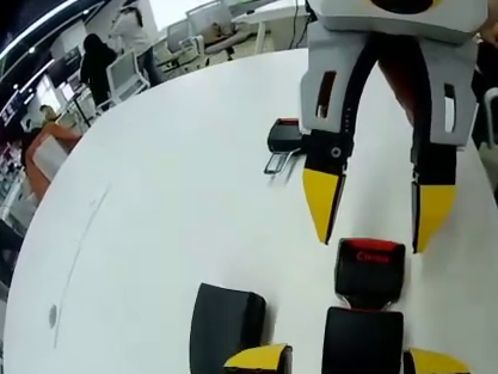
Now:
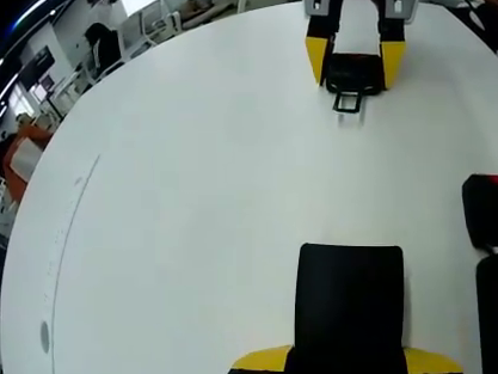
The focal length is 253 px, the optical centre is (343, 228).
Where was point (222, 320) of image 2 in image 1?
[166, 316]
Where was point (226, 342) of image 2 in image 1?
[165, 330]
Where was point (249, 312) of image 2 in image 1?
[180, 313]
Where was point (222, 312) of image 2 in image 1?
[167, 311]
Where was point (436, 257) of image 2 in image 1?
[302, 298]
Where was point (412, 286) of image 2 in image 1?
[279, 315]
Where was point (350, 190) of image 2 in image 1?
[256, 241]
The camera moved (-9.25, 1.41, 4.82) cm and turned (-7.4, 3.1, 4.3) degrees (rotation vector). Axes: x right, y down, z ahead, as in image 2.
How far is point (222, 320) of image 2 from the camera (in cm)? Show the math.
In image 1: (166, 316)
Lens distortion: too large to triangulate
Estimated depth ≈ 12.9 cm
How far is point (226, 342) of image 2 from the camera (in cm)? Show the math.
In image 1: (165, 330)
Lens distortion: too large to triangulate
Estimated depth ≈ 12.3 cm
